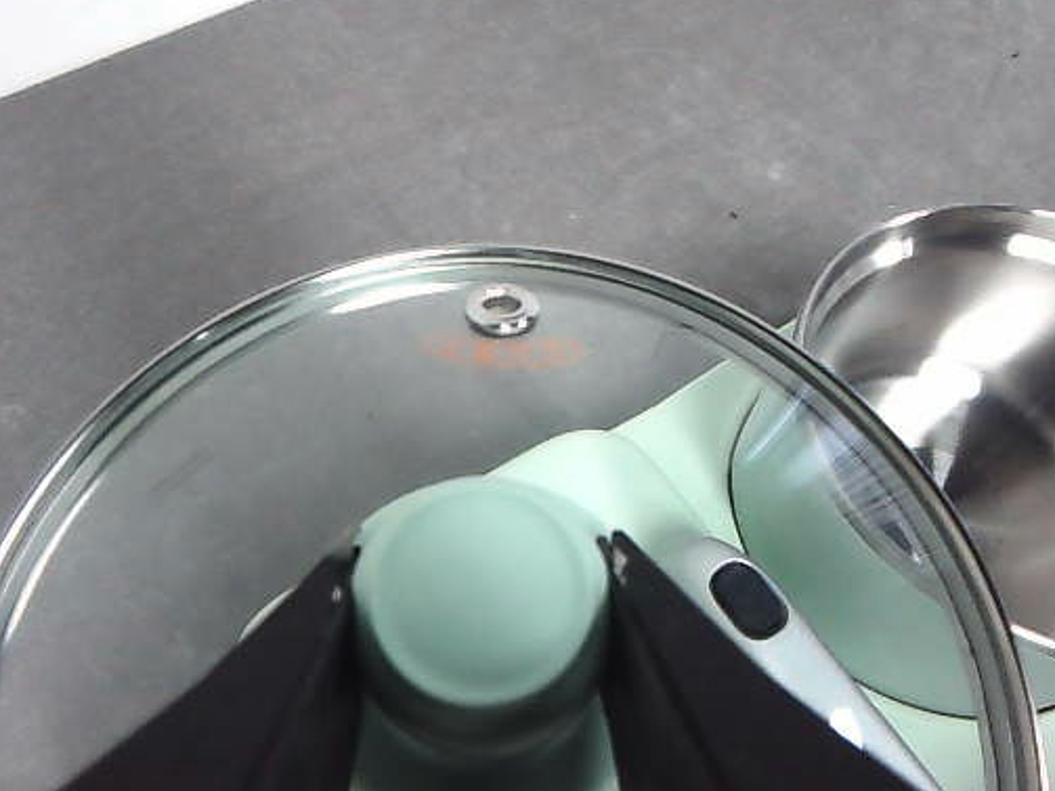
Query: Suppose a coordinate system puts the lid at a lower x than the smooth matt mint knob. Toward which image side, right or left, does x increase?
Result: Right.
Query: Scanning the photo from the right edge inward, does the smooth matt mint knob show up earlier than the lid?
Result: Yes.
